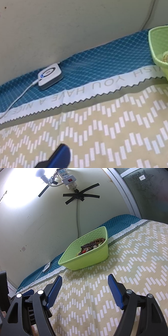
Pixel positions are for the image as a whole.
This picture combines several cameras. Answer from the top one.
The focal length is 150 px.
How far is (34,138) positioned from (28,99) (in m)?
0.127

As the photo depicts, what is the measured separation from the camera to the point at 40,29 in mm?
367

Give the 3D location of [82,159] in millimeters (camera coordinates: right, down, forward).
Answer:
(-5, 81, 156)

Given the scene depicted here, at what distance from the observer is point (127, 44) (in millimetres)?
354

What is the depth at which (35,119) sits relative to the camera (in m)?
0.254

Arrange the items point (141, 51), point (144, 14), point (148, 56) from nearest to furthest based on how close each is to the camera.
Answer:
point (148, 56), point (141, 51), point (144, 14)

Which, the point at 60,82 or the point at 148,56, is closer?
the point at 148,56

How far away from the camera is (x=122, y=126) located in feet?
0.559

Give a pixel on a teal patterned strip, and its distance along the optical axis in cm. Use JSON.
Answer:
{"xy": [93, 63], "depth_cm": 34.1}

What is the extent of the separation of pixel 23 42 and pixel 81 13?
16.4 cm

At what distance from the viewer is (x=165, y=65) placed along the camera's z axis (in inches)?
5.99

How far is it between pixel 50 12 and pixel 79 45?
118mm

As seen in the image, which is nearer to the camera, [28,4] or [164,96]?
[164,96]

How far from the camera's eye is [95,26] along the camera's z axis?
0.369m

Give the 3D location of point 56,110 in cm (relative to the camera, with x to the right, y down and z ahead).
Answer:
(-4.7, 4.2, 24.9)

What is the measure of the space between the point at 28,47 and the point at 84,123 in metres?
0.286

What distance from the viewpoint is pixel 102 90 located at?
0.243 meters

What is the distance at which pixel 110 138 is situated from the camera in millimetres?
164
